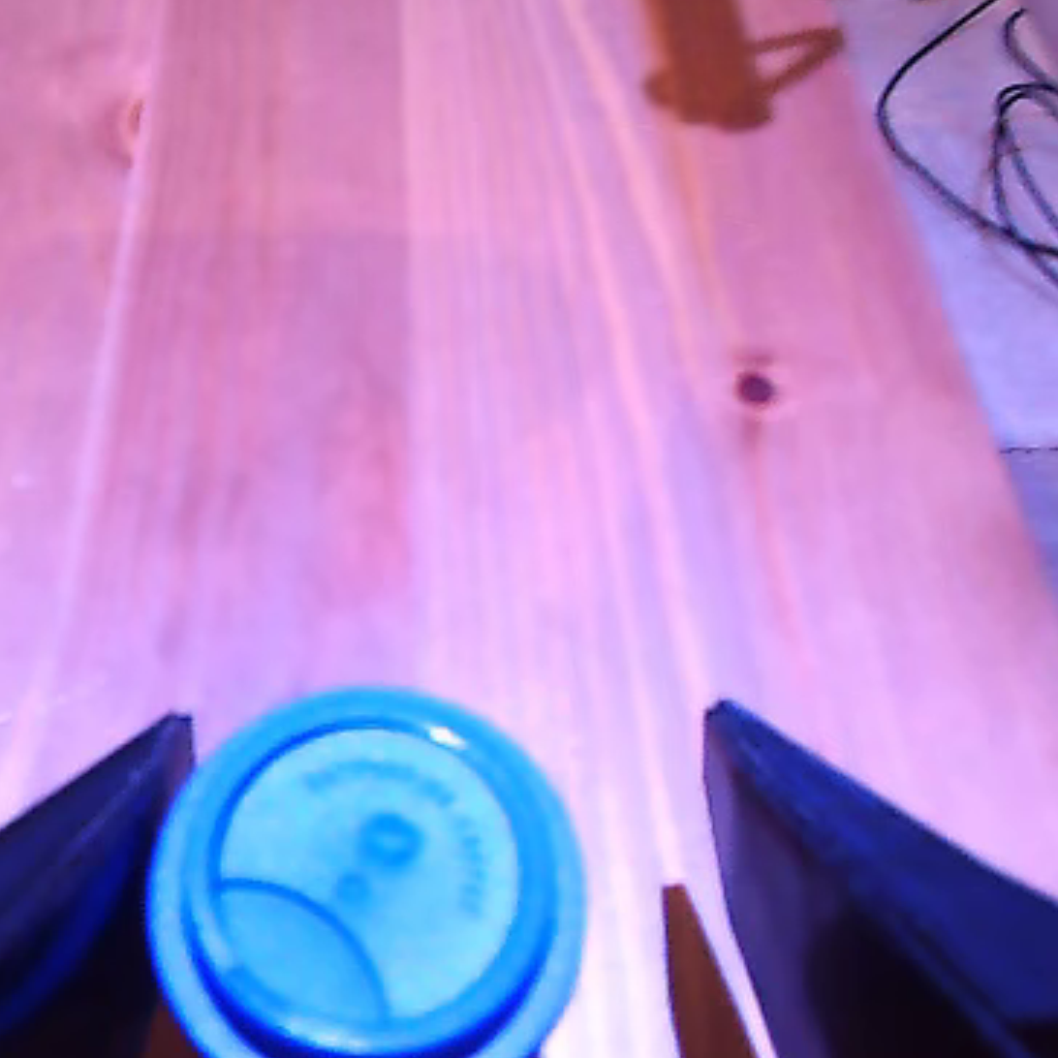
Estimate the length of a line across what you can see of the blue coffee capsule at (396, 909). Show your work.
True span ≈ 3.3 cm
Edges: (146, 909), (582, 909)
Span in pixels = 582 − 146 = 436 px
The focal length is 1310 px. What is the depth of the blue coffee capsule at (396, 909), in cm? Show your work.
Distance = focal length × true span ÷ span in pixels = 1310 × 3.3 ÷ 436 = 9.9 cm
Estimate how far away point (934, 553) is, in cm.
18.0
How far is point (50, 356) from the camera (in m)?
0.196
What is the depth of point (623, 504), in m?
0.184
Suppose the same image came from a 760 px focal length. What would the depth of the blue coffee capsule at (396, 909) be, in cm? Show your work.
Distance = focal length × true span ÷ span in pixels = 760 × 3.3 ÷ 436 = 5.8 cm
